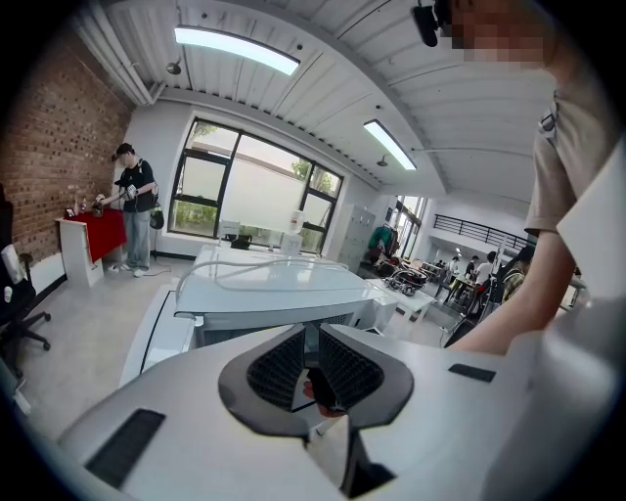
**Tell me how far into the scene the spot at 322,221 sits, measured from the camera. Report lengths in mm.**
Around 3909mm.

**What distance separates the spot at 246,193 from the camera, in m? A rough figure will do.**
Around 2.75m.

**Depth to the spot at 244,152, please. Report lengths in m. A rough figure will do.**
Around 2.44m.

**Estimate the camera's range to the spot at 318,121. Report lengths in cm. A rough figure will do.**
Around 207cm.

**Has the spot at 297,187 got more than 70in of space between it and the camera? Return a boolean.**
True

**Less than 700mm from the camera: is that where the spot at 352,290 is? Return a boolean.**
True

